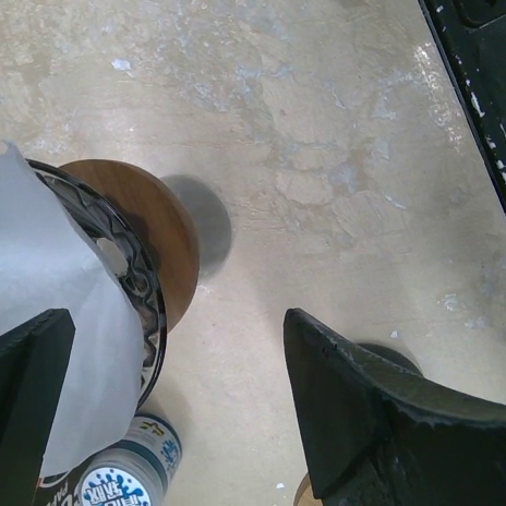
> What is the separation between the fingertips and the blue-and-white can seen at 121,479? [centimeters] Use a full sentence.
Measured at the fingertips, my distance to the blue-and-white can seen at 121,479 is 23.1 centimeters.
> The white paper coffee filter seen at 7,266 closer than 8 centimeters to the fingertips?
Yes
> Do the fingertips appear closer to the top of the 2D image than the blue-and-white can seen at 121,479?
Yes.
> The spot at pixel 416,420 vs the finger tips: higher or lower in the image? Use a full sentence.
The spot at pixel 416,420 is lower in the image.
